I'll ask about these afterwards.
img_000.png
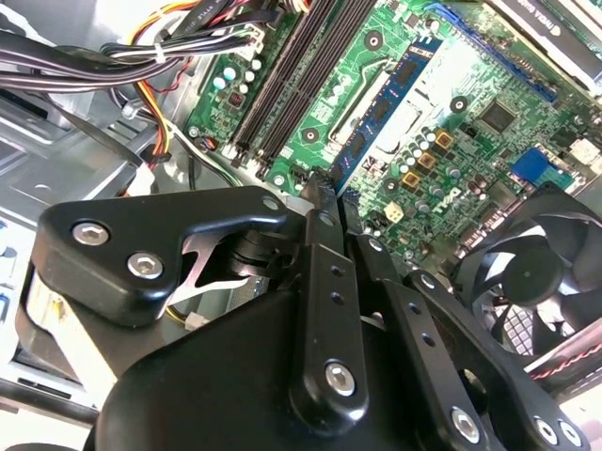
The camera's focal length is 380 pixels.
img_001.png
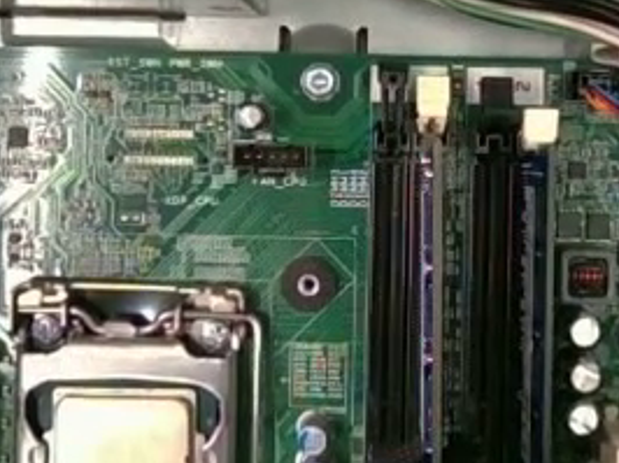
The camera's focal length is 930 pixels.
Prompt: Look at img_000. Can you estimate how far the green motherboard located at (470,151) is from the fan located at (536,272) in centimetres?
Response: 10.5

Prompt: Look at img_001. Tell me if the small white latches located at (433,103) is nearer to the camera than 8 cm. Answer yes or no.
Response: no

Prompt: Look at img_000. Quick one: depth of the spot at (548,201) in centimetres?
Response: 22.5

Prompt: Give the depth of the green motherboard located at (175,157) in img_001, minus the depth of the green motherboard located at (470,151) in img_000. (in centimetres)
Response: -7.5

